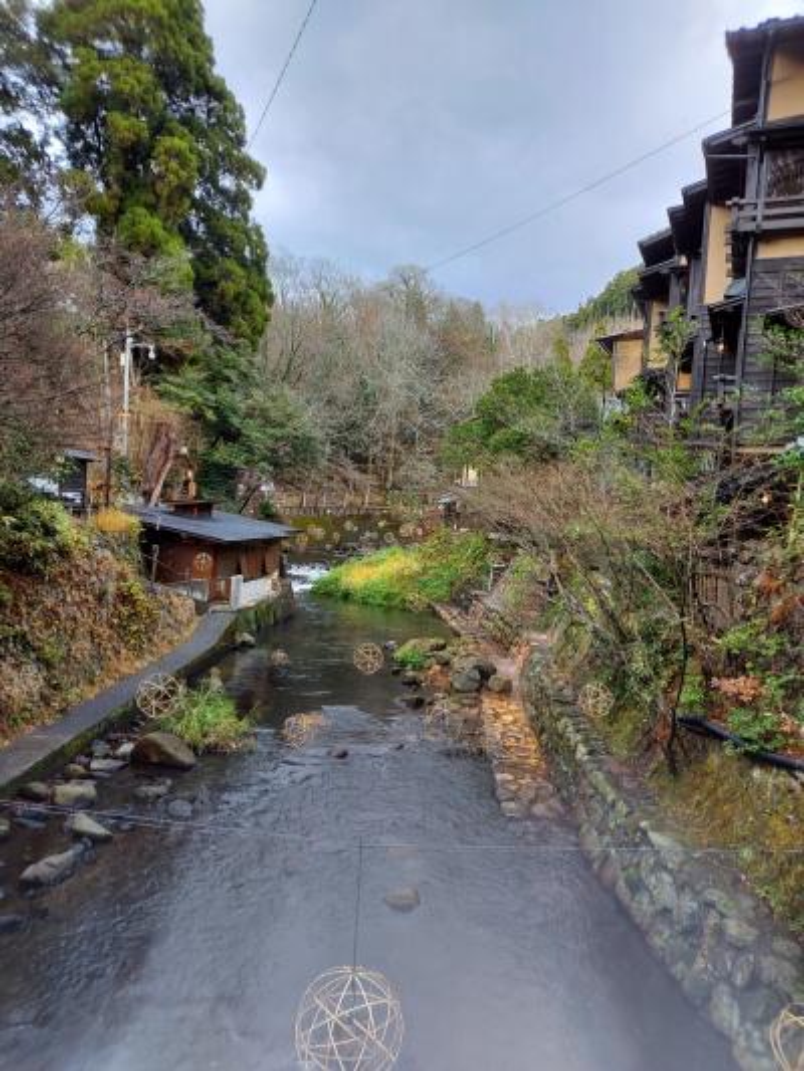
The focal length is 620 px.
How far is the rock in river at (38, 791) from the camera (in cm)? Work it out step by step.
Edges: (20, 789), (52, 793)
True size ≈ 38.7 cm
Apparent size = √((52 − 20)² + (793 − 789)²) = 32 px
Distance from the camera = focal length × true size / apparent size = 620 × 38.7 / 32 = 749.8 cm
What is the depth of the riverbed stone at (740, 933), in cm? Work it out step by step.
Edges: (723, 933), (757, 933)
True size ≈ 24.9 cm
Apparent size = 757 − 723 = 34 px
Distance from the camera = focal length × true size / apparent size = 620 × 24.9 / 34 = 454.1 cm
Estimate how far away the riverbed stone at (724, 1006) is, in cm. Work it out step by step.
Edges: (724, 983), (724, 1035)
True size ≈ 37.7 cm
Apparent size = 1035 − 983 = 52 px
Distance from the camera = focal length × true size / apparent size = 620 × 37.7 / 52 = 449.5 cm
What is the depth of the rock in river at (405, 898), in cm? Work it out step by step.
Edges: (384, 900), (420, 900)
True size ≈ 36.6 cm
Apparent size = 420 − 384 = 36 px
Distance from the camera = focal length × true size / apparent size = 620 × 36.6 / 36 = 630.3 cm
